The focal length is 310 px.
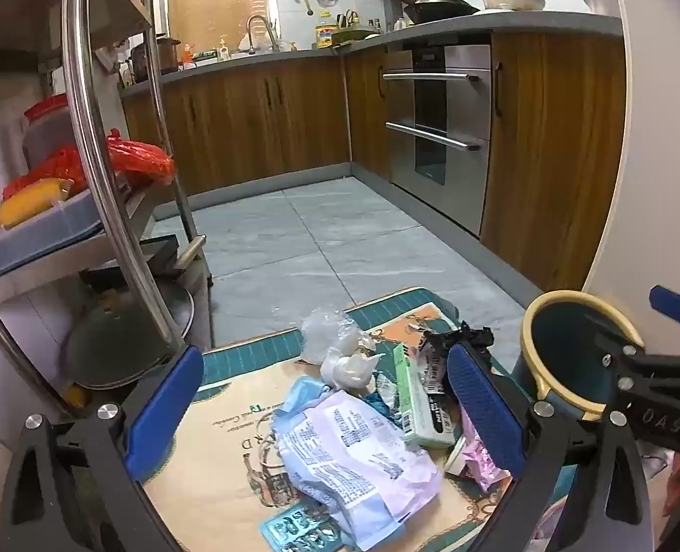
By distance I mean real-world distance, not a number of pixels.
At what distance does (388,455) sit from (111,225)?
407 millimetres

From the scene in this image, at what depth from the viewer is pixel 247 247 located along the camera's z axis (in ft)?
3.917

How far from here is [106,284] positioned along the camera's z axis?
25.84 inches

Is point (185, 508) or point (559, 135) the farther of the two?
point (559, 135)

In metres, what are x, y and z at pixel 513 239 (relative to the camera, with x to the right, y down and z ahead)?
(0.497, -0.099, 0.766)

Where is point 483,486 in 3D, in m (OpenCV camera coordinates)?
(0.147, 0.212, 0.227)

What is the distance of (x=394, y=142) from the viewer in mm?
1232

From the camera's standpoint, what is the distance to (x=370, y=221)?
131.3cm

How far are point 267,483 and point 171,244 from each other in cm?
70.1

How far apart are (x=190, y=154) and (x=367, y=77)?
1.003m

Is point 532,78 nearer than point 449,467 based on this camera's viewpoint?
No

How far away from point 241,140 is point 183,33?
40.68 inches

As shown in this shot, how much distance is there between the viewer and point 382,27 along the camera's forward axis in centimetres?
155.2

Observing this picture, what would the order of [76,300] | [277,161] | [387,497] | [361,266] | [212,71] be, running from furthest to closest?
1. [277,161]
2. [212,71]
3. [361,266]
4. [76,300]
5. [387,497]

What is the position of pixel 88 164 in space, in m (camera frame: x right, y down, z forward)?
(-0.282, -0.124, 0.238)

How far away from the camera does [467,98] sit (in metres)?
0.742

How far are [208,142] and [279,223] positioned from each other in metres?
0.639

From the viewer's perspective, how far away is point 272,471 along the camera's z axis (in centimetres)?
29.4

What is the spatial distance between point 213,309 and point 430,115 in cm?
98.6

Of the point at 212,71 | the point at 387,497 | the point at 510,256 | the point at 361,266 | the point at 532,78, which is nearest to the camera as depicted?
the point at 387,497

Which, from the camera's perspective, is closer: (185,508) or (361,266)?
(185,508)

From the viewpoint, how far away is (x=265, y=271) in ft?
3.450

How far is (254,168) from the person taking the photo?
62.23 inches
